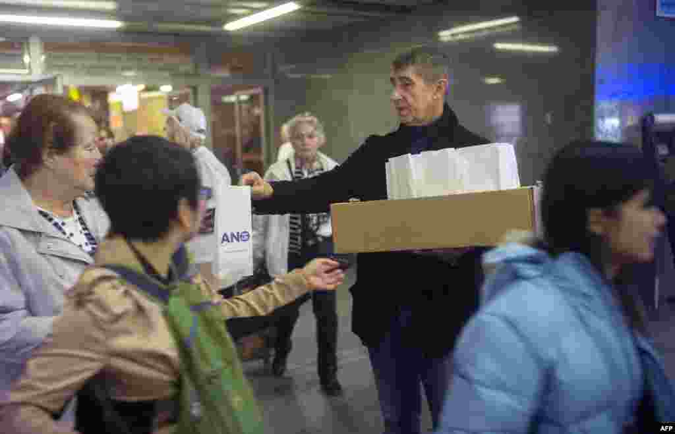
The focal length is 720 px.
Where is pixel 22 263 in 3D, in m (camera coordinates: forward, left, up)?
(2.31, 1.01, -0.15)

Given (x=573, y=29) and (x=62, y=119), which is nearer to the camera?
(x=62, y=119)

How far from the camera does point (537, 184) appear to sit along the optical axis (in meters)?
2.51

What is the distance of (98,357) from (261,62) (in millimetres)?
10402

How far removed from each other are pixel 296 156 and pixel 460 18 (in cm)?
415

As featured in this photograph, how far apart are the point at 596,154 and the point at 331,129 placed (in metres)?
9.72

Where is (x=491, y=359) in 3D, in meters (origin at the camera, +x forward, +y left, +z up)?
(1.46, -0.31, -0.29)

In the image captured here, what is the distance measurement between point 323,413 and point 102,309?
11.7ft

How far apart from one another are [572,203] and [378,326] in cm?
146

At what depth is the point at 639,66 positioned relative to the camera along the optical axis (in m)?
7.85

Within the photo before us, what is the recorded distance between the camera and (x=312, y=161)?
236 inches

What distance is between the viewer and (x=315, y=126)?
596 cm

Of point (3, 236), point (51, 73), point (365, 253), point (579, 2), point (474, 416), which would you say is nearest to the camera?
point (474, 416)

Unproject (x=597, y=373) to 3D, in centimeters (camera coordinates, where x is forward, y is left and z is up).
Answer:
(144, -52, -31)

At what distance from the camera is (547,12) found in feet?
26.4

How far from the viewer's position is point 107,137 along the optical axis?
7879 mm

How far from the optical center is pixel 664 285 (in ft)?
25.9

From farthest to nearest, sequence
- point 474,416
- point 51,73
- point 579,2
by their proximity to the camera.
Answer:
point 51,73, point 579,2, point 474,416

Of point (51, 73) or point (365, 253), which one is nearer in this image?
point (365, 253)

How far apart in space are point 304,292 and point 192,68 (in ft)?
30.0

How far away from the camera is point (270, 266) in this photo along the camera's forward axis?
561 cm

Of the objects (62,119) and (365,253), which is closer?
(62,119)

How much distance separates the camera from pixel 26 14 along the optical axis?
888cm
